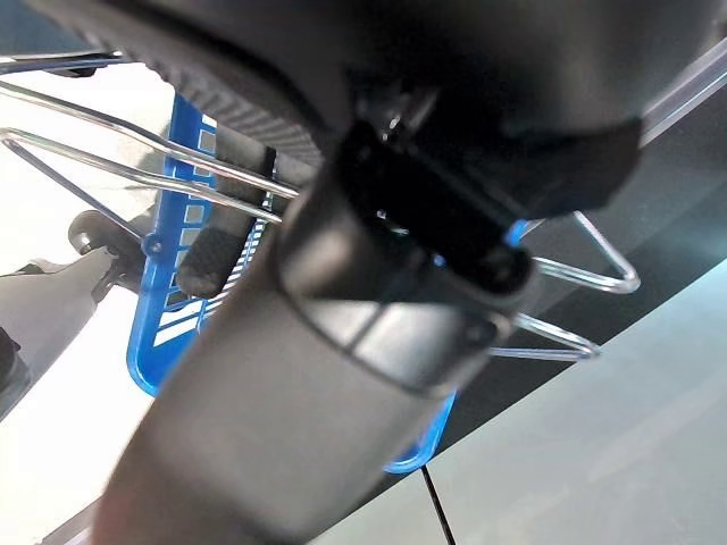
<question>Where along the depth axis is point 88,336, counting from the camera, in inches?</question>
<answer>18.8 in</answer>
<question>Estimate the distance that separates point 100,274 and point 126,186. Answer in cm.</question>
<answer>11.3 cm</answer>
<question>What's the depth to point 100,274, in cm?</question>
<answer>42.6 cm</answer>
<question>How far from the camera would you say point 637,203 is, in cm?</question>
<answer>42.2 cm</answer>
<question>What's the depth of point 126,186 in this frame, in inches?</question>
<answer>16.1 in</answer>
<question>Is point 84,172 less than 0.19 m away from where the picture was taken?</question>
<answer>No</answer>
